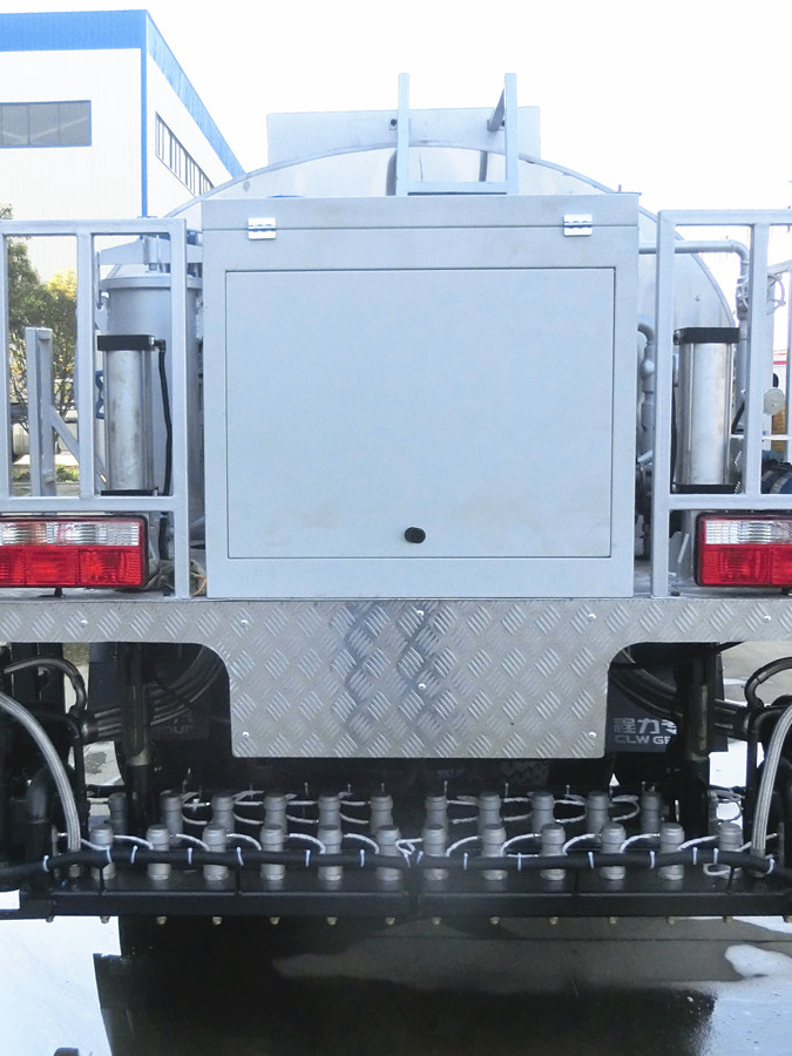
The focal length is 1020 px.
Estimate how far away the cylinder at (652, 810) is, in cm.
218.0
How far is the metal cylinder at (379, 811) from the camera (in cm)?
219.1
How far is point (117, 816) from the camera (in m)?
2.178
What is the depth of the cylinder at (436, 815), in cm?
218.9
